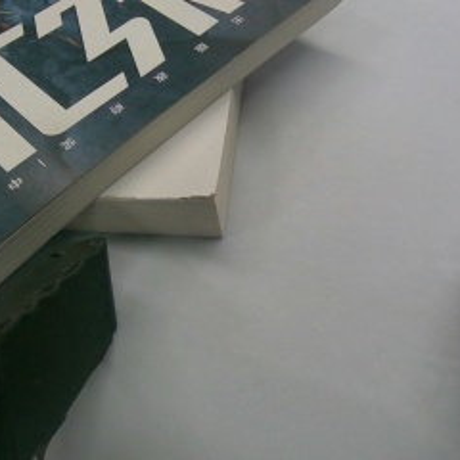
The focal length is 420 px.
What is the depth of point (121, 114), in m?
0.09
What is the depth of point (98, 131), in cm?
9.1
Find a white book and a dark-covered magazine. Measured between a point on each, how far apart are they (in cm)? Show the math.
White book: at (175, 183), depth ≈ 9.3 cm
Dark-covered magazine: at (10, 125), depth ≈ 9.2 cm
Difference across the image ≈ 3.9 cm
Depth difference = 9.3 - 9.2 = 0.1 cm
Distance = √(difference across the image² + depth difference²) = √(3.9² + 0.1²) = 3.9 cm
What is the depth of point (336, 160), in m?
0.12
